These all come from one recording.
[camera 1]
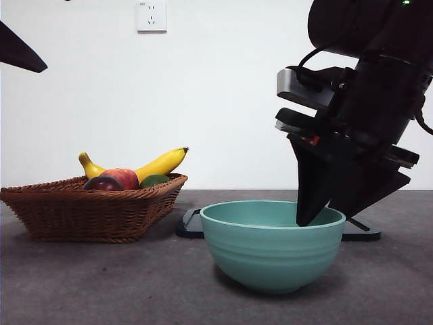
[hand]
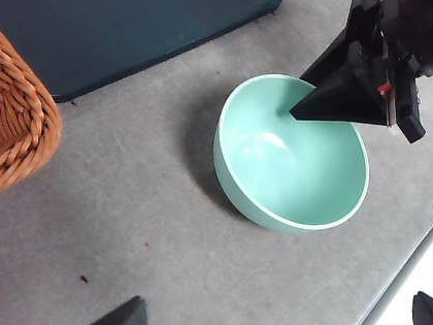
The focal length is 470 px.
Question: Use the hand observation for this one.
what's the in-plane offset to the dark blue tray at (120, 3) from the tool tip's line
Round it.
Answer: The planar move that aligns the end effector with the dark blue tray at (120, 3) is 0.13 m to the left and 0.08 m up.

